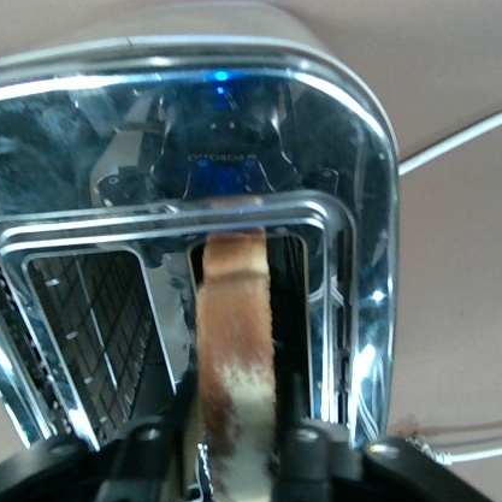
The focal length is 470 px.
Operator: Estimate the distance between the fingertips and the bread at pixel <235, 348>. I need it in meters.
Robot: The distance from the fingertips to the bread at pixel <235, 348> is 0.052m.
